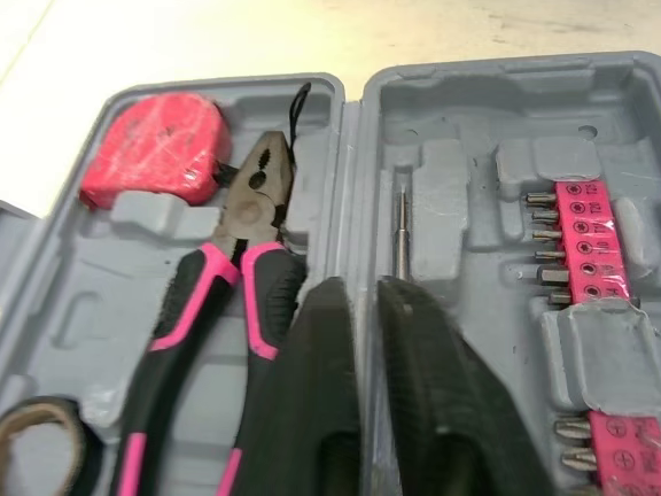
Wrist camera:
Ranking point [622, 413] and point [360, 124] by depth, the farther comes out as point [360, 124].
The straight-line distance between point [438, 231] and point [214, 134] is 4.2 inches.
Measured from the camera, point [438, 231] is 6.2 inches away.
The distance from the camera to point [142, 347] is 6.0 inches.
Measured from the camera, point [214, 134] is 7.7 inches away.
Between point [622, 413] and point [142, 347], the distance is 5.7 inches.
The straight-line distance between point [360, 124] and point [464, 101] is 1.9 inches.
